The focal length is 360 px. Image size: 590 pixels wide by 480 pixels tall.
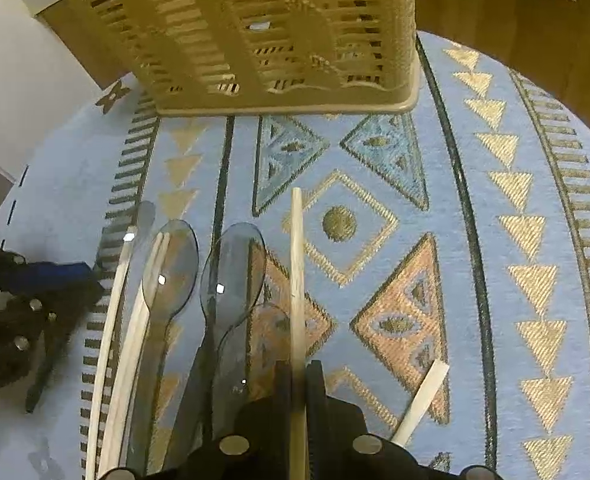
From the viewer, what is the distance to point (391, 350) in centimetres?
15.3

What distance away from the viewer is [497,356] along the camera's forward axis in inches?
5.50

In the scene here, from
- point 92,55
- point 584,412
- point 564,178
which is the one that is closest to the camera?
point 584,412

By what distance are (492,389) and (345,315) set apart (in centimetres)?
7.7

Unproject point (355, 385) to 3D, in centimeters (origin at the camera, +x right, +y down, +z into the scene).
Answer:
(2.7, 6.4, 15.0)

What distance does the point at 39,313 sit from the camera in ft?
0.50

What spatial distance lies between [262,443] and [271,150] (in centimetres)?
17.3

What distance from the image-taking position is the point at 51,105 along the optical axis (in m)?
0.53

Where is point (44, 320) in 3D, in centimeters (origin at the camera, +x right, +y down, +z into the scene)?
(-13.1, 3.7, 15.4)

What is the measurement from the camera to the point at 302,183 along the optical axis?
0.653ft

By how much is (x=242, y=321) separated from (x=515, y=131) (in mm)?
191

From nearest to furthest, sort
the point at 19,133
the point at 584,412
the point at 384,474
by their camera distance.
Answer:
the point at 384,474 → the point at 584,412 → the point at 19,133

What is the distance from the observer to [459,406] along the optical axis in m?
0.14

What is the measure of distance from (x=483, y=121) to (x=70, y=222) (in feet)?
0.96

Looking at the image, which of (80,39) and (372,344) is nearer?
(372,344)

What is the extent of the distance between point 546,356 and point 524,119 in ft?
0.47

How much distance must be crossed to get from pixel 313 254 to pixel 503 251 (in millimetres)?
96

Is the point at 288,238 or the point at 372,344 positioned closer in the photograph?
the point at 372,344

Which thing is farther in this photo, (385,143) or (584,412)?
(385,143)

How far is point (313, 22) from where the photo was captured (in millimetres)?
157

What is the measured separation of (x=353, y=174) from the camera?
0.19 metres

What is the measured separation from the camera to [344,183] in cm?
19.3

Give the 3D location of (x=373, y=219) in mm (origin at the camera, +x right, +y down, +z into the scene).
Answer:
(39, -11, 181)
